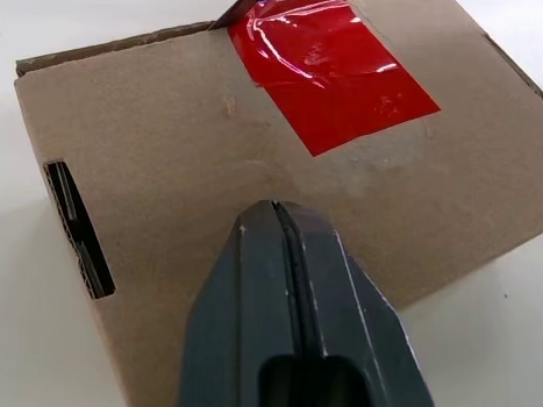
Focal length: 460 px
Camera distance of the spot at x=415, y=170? approx. 11.8 centimetres
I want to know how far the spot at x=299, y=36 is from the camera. approx. 13.3 centimetres
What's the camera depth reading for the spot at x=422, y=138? approx. 12.3 centimetres
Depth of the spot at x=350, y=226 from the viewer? approx. 10.8 centimetres
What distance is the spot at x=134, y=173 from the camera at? approx. 10.3 centimetres
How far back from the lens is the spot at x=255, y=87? approx. 12.1 centimetres
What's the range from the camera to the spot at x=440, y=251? approx. 10.8 centimetres
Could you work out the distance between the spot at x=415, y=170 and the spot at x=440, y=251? approx. 2.2 centimetres
